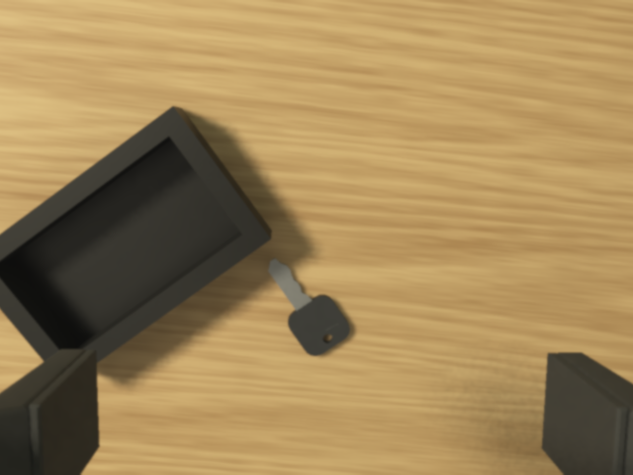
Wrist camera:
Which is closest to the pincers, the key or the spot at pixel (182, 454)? The key.
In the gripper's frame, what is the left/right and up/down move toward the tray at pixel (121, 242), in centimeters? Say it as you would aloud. Left eight centimetres, up one centimetre.
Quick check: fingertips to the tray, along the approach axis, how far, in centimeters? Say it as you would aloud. Thirteen centimetres.
